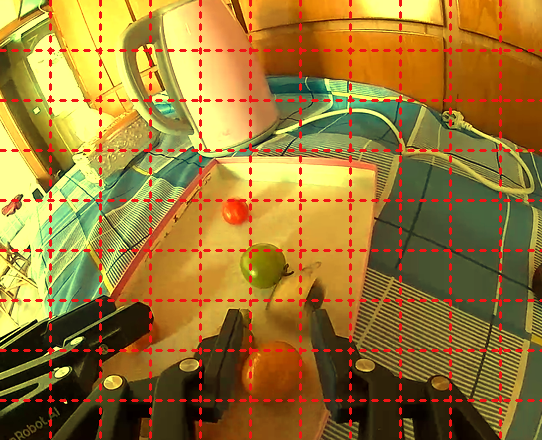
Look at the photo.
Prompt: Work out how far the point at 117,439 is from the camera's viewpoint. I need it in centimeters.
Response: Approx. 3.9cm

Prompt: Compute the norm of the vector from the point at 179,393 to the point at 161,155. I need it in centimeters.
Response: Approx. 46.7cm

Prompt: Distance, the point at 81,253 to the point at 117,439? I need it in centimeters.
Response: Approx. 36.3cm

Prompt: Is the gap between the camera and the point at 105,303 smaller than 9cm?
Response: No

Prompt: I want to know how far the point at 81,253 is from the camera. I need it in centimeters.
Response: Approx. 30.8cm

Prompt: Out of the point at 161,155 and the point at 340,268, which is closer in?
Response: The point at 340,268

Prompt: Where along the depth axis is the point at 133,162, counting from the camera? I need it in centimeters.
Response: Approx. 47.8cm

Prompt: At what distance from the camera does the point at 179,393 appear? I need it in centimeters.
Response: Approx. 5.9cm

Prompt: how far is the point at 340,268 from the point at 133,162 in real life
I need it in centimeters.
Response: Approx. 47.3cm

